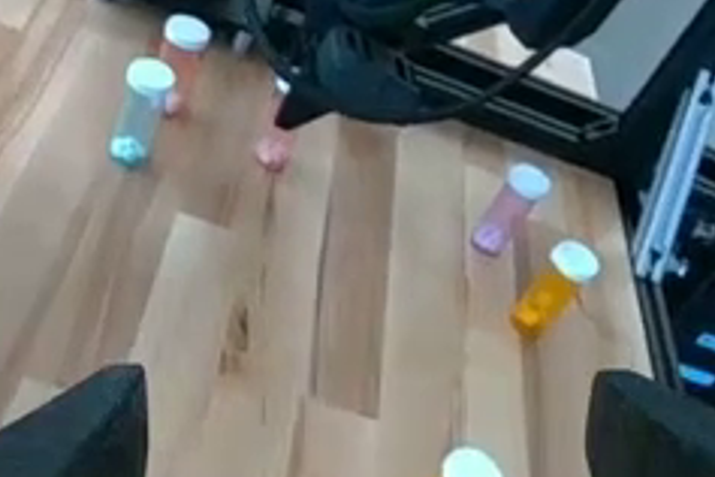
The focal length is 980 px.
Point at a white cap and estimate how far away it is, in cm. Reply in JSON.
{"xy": [469, 475], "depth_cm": 42.7}
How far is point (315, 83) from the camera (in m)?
0.551
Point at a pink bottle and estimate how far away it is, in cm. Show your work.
Location: (529, 182)
Opposite edges: (475, 247), (538, 170)
Apparent span = sqrt((538 - 475)**2 + (247 - 170)**2) = 99 px
Physical span ~ 6.7 cm
Distance from the camera = focal length * physical span / apparent span = 980 * 6.7 / 99 = 66.3 cm
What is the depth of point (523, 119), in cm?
74.8
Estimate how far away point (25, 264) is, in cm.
50.4
